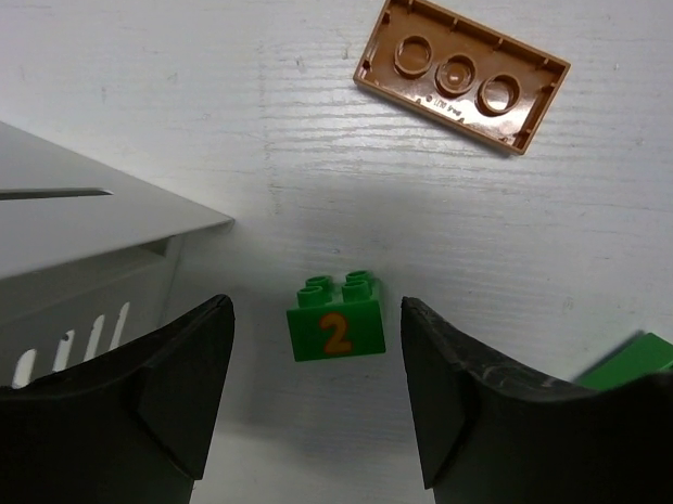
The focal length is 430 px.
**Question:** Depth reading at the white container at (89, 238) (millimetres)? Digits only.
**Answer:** 96

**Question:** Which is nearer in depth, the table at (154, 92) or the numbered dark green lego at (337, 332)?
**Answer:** numbered dark green lego

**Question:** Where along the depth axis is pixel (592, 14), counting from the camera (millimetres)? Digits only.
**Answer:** 145

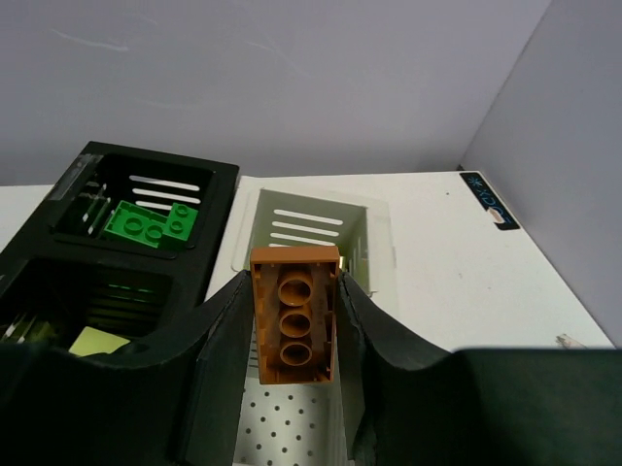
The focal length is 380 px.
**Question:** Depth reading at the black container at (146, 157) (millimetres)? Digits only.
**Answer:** 263

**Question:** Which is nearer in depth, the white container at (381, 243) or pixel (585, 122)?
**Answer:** white container at (381, 243)

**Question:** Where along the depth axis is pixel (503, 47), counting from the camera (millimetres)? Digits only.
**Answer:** 455

